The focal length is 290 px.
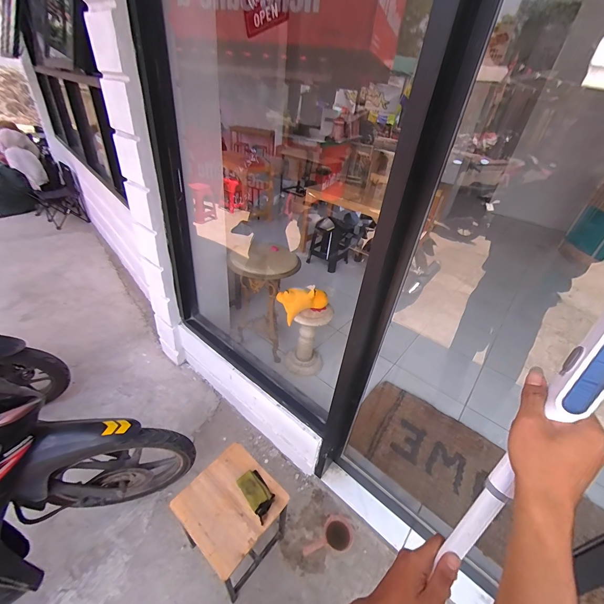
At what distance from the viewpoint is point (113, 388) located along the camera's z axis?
175.0 centimetres

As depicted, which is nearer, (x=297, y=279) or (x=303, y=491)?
(x=303, y=491)

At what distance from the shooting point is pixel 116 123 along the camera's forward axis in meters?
1.37

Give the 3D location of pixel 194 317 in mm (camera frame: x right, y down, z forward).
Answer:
(-643, 92, 1751)

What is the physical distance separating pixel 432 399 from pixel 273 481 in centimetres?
124.5

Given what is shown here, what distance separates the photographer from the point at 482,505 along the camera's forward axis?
344 mm

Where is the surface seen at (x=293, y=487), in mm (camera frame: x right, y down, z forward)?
(-39, 894, 1414)

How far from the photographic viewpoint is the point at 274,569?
1.18 metres

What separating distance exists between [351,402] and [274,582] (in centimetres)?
78.3

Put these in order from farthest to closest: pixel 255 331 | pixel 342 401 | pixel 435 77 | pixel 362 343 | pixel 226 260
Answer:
pixel 255 331 > pixel 226 260 > pixel 342 401 > pixel 362 343 > pixel 435 77

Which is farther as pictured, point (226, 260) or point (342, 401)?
point (226, 260)

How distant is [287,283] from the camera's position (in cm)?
234.5

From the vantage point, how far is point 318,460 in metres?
1.35

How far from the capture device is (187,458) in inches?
47.41

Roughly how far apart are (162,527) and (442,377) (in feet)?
5.51

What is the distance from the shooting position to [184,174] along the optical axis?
1363mm

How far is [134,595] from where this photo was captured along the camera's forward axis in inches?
44.02

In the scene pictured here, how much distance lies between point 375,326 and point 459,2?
750 millimetres

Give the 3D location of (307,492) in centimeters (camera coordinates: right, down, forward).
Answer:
(2.6, 90.1, 138.9)

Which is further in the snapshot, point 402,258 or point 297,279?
point 297,279

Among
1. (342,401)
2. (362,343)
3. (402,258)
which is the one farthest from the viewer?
(342,401)

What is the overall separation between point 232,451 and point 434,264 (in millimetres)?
2261

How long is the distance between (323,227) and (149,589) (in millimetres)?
2665
